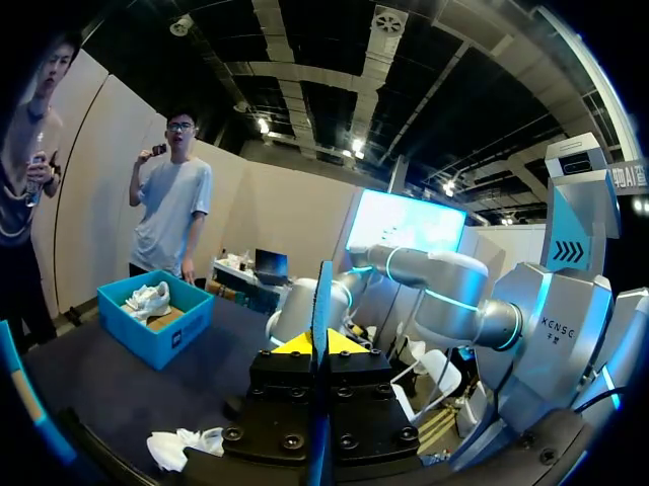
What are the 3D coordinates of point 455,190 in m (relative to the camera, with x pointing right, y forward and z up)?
(4.293, 5.754, 1.845)

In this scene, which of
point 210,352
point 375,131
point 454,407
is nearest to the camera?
point 210,352

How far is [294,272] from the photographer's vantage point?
245.6 centimetres

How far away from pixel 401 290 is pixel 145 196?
7.745 ft

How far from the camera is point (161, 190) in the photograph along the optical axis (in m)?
0.936

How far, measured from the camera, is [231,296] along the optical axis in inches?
70.92

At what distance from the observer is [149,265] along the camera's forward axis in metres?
0.944

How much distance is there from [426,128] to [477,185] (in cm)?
250.7

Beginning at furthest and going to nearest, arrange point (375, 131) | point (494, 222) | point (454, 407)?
point (494, 222) > point (375, 131) > point (454, 407)

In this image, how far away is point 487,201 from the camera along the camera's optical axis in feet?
17.588

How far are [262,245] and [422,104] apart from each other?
4247 mm

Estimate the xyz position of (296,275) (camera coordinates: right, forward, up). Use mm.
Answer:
(-296, 2450, -321)

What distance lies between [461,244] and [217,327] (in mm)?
2477

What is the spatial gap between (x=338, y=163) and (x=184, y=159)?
6.559 meters

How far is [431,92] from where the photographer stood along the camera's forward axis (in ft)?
9.756

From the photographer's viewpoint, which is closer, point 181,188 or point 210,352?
point 210,352

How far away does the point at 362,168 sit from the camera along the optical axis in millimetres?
6846

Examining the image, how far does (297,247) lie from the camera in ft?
8.034

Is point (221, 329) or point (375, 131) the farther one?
point (375, 131)

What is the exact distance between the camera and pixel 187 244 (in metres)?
1.017

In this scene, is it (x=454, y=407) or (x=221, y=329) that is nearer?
(x=221, y=329)

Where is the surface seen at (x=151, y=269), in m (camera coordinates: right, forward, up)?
(-0.994, 0.953, -0.126)

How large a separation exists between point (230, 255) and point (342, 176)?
18.895 feet
